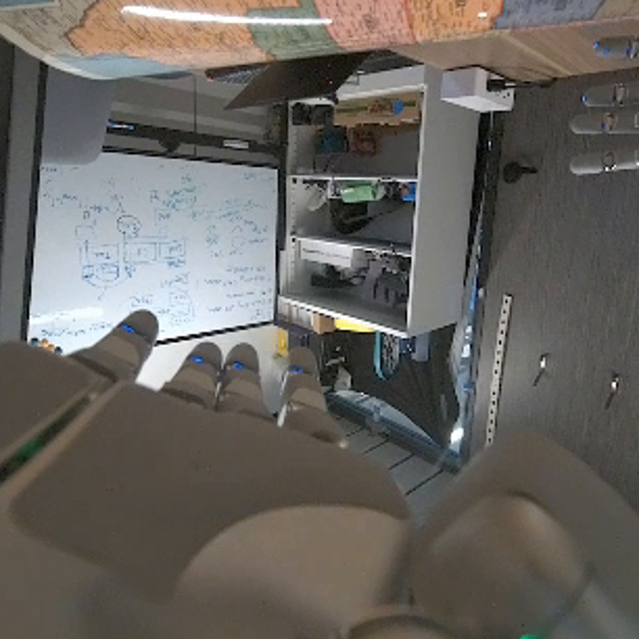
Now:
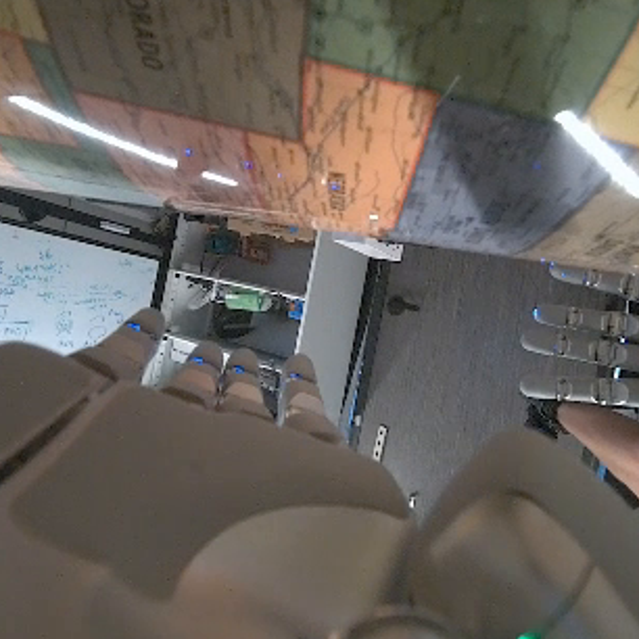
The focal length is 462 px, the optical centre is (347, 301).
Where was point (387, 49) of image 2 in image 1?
out of view
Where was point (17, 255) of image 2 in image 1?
[166, 182]
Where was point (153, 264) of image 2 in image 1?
[272, 172]
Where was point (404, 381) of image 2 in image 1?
[526, 247]
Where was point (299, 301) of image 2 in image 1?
[412, 183]
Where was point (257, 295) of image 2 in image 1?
[371, 185]
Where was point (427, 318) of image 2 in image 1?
[547, 178]
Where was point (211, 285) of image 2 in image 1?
[326, 183]
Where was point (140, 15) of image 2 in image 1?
out of view
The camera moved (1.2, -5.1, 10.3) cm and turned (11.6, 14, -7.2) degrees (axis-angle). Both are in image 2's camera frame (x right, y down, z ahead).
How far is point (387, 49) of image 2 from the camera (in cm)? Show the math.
Same point in image 1: out of view, so can't triangulate
Depth ≈ 9.5 cm
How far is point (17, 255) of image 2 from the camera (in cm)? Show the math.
Same point in image 1: (166, 182)
Lens distortion: small, but non-square pixels can throw off triangulation
Depth ≈ 171.5 cm
